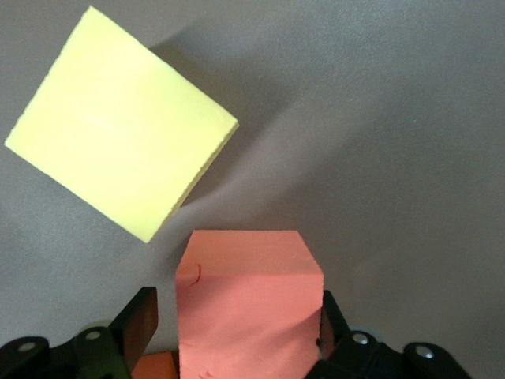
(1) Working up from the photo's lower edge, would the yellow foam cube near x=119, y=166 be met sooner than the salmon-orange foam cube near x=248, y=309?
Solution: No
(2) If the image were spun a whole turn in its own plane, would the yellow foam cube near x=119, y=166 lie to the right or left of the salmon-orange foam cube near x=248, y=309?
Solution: Left
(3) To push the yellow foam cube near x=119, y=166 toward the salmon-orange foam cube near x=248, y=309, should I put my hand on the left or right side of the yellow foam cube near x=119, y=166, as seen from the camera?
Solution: Left
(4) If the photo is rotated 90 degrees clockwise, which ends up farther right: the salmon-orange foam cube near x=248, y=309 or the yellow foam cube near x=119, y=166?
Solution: The yellow foam cube
